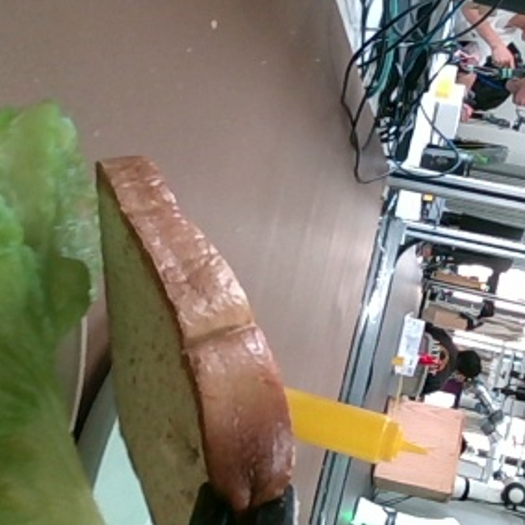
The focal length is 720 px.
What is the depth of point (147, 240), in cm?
17.6
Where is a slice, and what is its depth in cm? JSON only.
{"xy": [199, 384], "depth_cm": 15.0}
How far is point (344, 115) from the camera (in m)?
0.85
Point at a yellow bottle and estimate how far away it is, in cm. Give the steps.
Position in the image: (355, 431)
Opposite edges: (347, 453), (359, 409)
Apparent size = sqrt((359 - 347)**2 + (453 - 409)**2) = 46 px
True size ~ 4.8 cm
Depth = focal length * true size / apparent size = 720 * 4.8 / 46 = 75.1 cm
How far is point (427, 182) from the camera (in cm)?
134.2
